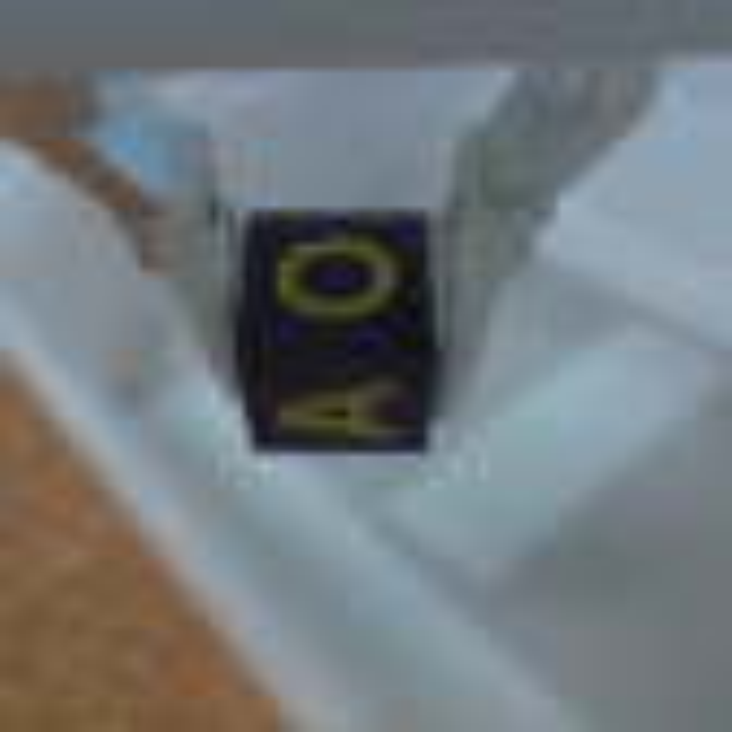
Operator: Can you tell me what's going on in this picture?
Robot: A gripper is holding a dark block marked with letters above a pale, blurry surface with a brown area at the lower left.
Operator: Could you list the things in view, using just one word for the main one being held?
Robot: Block
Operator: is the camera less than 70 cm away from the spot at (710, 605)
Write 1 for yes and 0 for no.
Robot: 1
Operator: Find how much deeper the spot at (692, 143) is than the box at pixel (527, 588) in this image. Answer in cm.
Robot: 9.6 cm
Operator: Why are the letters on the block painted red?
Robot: They're yellow, not red.
